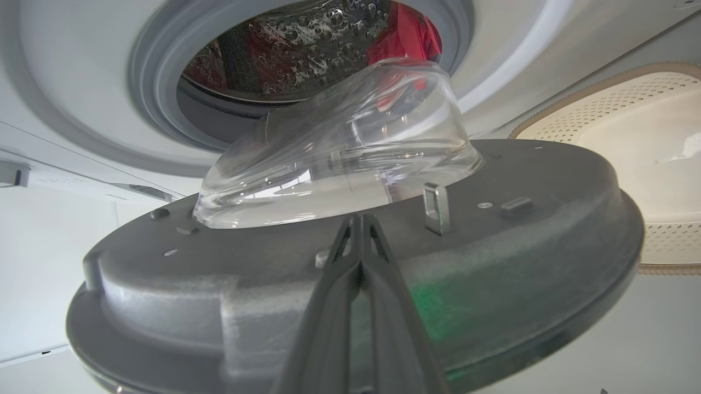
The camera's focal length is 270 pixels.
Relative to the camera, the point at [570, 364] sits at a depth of 47.9cm.
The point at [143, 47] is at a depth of 13.8cm.
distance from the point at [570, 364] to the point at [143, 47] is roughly 73.0cm
